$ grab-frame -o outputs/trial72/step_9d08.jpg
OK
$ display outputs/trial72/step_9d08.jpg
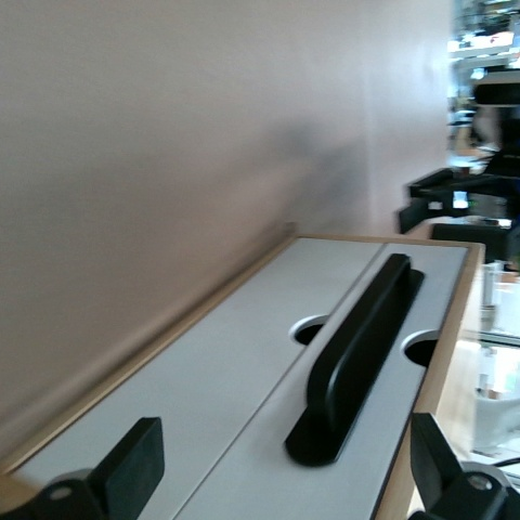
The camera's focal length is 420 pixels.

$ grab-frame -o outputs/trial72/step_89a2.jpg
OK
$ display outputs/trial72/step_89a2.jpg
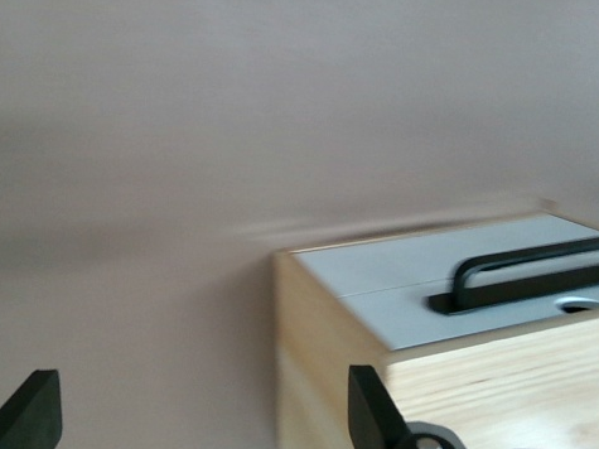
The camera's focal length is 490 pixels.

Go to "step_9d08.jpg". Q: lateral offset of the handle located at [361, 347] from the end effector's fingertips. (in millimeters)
39 mm to the right
